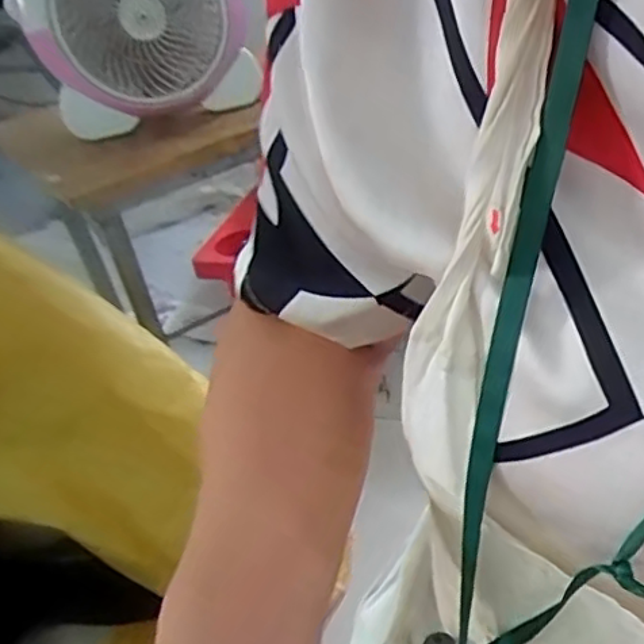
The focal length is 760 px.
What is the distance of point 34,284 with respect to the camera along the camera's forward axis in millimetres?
893

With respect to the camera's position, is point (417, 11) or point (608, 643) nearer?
point (417, 11)

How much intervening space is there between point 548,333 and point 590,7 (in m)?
0.09

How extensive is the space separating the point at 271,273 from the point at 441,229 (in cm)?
14.9

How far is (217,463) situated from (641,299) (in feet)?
0.68

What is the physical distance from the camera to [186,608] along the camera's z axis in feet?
0.95

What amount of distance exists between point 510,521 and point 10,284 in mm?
718

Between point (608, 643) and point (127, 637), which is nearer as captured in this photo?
point (608, 643)

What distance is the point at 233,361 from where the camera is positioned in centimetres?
38.1

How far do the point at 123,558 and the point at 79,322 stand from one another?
281 mm

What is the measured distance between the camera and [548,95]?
0.663 ft

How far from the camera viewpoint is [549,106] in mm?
202

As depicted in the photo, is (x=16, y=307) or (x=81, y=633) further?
(x=81, y=633)

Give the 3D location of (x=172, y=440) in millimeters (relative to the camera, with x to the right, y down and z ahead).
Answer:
(-178, 145, 948)

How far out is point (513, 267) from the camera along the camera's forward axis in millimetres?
221

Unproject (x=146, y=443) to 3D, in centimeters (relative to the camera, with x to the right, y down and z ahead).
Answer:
(-20.7, 14.7, 94.6)

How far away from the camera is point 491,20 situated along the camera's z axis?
21.2 centimetres

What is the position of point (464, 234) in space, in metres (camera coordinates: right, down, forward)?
(0.043, -0.026, 0.226)

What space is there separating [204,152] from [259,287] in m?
0.62

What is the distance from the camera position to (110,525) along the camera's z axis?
0.93 meters

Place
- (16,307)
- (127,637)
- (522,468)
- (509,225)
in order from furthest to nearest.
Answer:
(127,637) > (16,307) > (522,468) > (509,225)

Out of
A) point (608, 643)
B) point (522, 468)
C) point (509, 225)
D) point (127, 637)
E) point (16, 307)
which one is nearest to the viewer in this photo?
point (509, 225)

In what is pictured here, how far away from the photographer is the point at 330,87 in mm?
247
